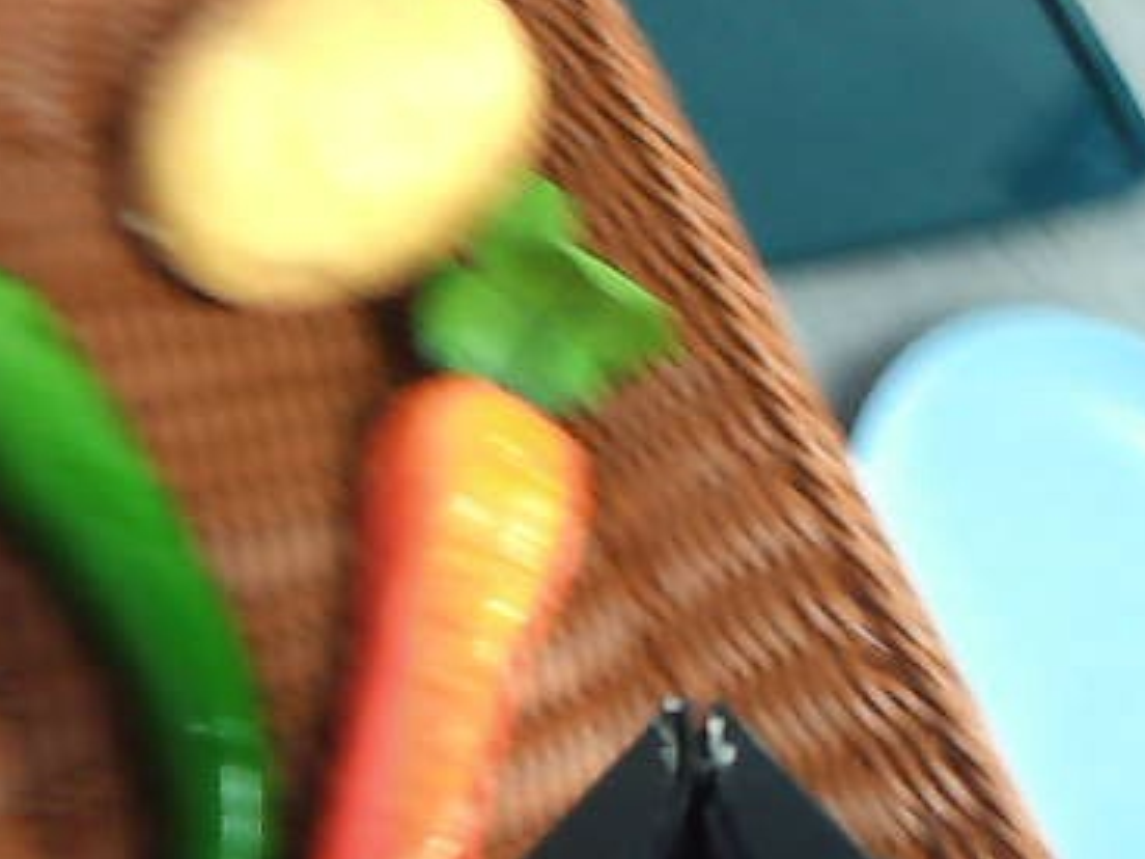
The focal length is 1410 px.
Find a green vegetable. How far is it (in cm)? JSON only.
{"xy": [530, 312], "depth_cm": 28.8}
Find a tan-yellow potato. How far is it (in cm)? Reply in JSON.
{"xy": [343, 110], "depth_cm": 27.4}
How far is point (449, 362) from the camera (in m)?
0.290
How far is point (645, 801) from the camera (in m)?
0.109
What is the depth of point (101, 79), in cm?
30.9
